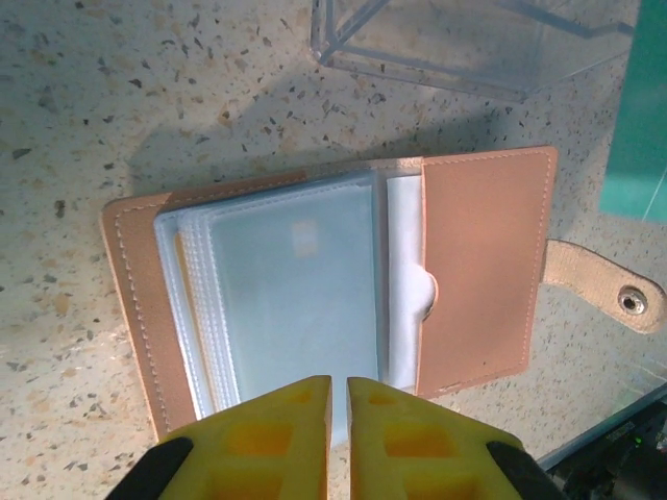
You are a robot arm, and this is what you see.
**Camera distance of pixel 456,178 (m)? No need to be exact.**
It's about 0.14 metres away.

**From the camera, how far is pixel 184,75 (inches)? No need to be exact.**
I'd say 4 inches.

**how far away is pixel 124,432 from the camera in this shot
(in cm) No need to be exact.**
It's roughly 12 centimetres from the lens.

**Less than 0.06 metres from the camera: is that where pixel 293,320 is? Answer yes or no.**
no

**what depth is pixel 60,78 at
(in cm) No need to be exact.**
Somewhere near 9 centimetres.

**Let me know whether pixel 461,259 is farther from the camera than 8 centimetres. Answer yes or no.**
yes

